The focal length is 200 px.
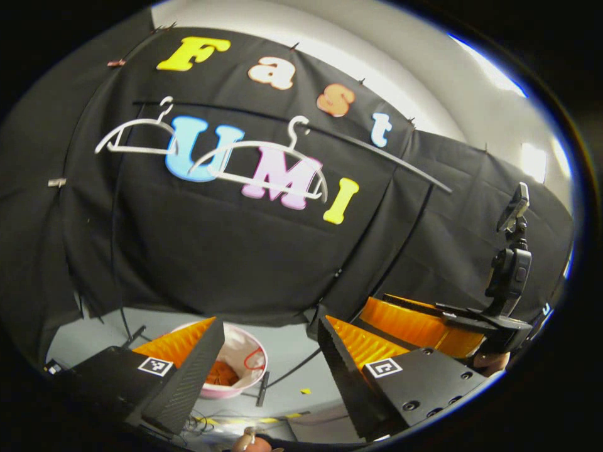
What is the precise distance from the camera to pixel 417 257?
34.99 inches

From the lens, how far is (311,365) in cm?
106.0

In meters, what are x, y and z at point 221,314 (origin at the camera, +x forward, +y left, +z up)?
(1.185, 0.536, -0.706)

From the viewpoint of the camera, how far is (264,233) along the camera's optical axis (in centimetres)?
102.0

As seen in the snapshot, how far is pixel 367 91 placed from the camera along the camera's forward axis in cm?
88.0

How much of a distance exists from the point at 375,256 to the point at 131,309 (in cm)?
172.7

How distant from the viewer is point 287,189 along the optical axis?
0.962 m

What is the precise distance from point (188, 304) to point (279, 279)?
25.25 inches

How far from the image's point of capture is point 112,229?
479 millimetres

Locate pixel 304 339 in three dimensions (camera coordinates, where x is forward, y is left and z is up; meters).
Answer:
(1.341, -0.060, -1.001)

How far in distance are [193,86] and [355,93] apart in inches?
32.78

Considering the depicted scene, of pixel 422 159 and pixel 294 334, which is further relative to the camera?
pixel 294 334

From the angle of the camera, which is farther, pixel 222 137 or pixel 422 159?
pixel 422 159

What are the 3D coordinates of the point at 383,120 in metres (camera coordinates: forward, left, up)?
(0.944, -0.497, 0.679)

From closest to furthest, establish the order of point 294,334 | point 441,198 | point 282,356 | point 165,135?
point 165,135
point 441,198
point 282,356
point 294,334

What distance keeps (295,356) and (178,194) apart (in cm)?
135.8

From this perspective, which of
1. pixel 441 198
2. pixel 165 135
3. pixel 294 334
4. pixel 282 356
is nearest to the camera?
pixel 165 135

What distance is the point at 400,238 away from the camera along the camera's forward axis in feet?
3.862

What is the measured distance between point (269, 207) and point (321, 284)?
79.4cm

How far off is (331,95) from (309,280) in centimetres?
129.9

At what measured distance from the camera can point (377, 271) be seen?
1.284m

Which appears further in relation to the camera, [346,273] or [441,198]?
[346,273]

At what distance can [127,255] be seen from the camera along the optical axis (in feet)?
2.549
